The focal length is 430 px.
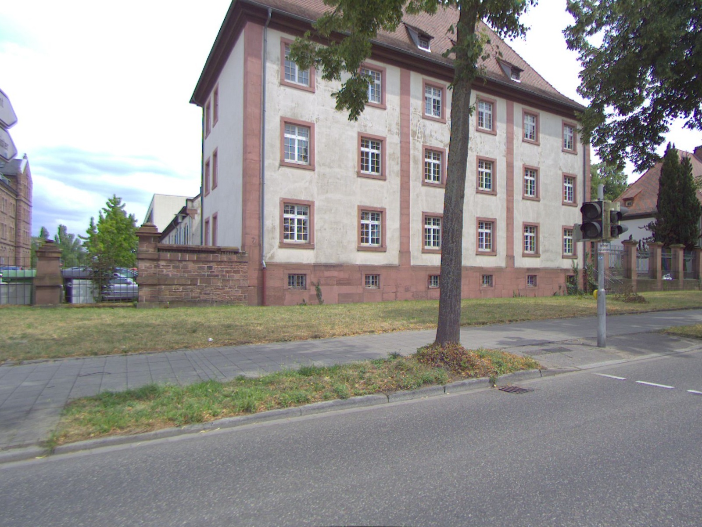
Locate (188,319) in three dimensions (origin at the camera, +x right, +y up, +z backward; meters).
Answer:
(-4.03, -1.33, -10.86)

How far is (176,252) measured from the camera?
1617cm

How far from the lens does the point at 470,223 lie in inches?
930

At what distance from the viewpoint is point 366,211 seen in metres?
24.9

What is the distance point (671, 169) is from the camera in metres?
35.9

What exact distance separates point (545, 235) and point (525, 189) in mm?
3146

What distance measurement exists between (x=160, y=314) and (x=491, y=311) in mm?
9638

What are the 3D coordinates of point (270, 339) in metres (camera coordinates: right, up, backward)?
(-1.63, -1.47, -8.83)

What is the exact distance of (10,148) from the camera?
512 cm

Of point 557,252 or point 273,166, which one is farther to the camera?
point 557,252

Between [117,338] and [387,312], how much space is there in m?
7.06

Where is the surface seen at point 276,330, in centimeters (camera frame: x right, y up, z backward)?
(-168, -144, -976)

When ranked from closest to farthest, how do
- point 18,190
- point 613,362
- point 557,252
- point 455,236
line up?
1. point 455,236
2. point 613,362
3. point 557,252
4. point 18,190

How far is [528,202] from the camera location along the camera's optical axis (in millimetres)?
25886

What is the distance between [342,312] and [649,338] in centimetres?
765

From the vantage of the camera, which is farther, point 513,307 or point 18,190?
point 18,190

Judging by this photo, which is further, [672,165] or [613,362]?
[672,165]

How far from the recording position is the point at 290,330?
32.2 ft

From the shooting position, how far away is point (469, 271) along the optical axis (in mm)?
23401

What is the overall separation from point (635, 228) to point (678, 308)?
31.2 m

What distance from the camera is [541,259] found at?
86.6 ft

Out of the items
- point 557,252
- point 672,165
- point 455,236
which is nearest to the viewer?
point 455,236

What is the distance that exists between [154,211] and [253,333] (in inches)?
2650
